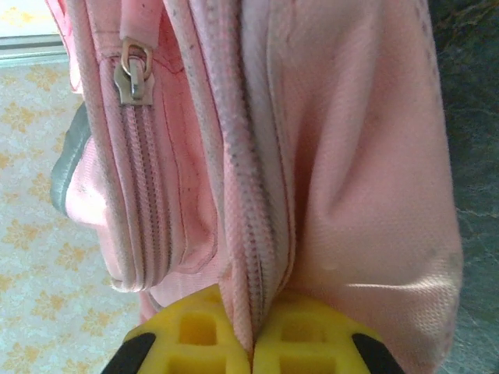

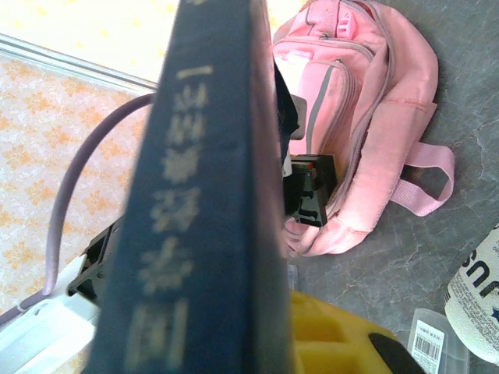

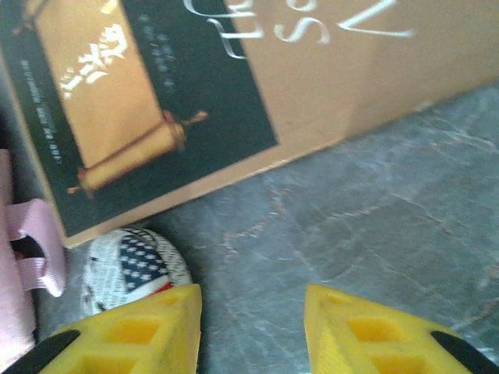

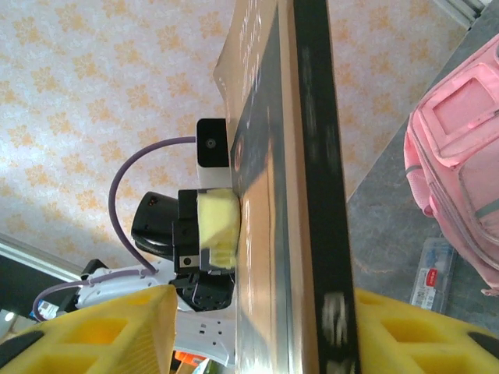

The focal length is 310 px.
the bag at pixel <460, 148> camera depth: 0.398 m.
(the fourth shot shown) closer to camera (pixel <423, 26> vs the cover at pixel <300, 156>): The cover at pixel <300, 156>.
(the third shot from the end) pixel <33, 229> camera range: 0.684 m.
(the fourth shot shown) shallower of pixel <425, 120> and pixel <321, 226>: Pixel <321, 226>.
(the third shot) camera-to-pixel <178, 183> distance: 0.120 m.
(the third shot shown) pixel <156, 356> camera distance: 0.056 m.
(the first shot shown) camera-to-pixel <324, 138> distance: 0.066 m.
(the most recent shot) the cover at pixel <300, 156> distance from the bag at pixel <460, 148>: 0.427 m.
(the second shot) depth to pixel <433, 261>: 0.267 m.
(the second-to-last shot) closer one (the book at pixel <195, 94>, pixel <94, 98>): The book at pixel <195, 94>.
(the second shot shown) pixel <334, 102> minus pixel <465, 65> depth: 0.062 m.
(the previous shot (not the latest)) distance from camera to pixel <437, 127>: 0.087 m.
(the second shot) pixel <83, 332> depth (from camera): 0.254 m.
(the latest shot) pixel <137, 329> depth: 0.065 m.
